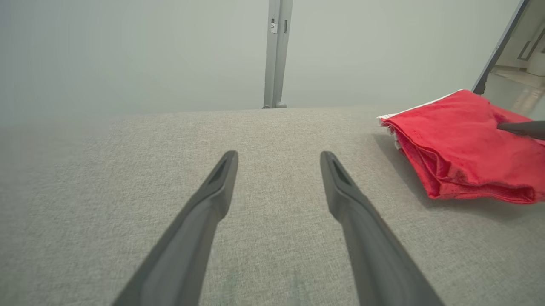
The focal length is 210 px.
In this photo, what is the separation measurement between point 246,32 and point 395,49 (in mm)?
553

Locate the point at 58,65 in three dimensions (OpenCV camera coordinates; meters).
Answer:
(-0.554, -0.209, 0.510)

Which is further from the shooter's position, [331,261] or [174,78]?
[174,78]

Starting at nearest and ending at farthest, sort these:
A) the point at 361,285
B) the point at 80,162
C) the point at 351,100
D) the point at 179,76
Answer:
the point at 361,285
the point at 80,162
the point at 179,76
the point at 351,100

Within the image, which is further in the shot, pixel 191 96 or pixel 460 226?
pixel 191 96

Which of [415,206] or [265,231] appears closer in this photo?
[265,231]

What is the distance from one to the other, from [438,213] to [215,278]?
0.224 metres

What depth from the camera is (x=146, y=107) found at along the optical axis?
2.077 ft

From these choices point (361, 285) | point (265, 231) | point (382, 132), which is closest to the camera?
point (361, 285)

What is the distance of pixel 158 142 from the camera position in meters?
0.273

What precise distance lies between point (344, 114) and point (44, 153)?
0.459 m

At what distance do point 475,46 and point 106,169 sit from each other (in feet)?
4.223

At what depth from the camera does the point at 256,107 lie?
732mm

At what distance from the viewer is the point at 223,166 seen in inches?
3.72

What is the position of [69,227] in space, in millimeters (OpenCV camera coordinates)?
(-170, 68, 166)

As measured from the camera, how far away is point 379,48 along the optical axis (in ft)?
2.412

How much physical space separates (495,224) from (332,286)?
20.1cm

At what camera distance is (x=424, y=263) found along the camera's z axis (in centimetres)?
16.9

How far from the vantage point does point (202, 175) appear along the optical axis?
0.226 metres

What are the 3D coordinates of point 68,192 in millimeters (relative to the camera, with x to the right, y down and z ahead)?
(-199, 46, 194)

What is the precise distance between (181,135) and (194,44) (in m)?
0.402

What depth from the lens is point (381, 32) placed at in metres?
0.705

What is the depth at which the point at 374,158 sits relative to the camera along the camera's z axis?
277 mm
